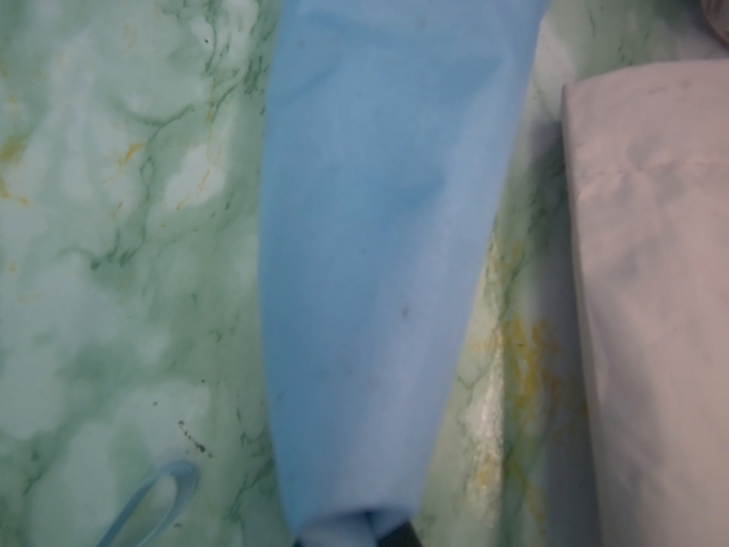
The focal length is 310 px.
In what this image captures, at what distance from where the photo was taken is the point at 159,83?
0.322ft

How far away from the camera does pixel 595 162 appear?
80mm

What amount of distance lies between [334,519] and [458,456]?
0.051 meters

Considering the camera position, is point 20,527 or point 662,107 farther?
point 20,527

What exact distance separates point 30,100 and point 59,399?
3.75 inches

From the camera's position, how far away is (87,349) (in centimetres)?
9.8

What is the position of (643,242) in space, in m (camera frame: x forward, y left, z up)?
(0.075, -0.065, 0.007)

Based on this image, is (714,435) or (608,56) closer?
(714,435)

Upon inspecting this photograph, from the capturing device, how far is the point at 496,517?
10.0cm

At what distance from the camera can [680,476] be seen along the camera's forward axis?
0.069m

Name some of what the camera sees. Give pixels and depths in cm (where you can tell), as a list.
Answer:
- blue sleeve [372,237]
- pink sleeve [680,308]: 7.2 cm

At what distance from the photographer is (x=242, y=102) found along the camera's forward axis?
0.099 m

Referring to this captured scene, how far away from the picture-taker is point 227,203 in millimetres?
99

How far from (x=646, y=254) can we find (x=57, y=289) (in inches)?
6.68

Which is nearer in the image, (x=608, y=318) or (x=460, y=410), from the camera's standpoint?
(x=608, y=318)

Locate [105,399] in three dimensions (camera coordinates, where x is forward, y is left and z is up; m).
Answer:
(0.098, 0.084, -0.038)

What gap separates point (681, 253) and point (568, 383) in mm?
46

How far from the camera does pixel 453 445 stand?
0.326 feet
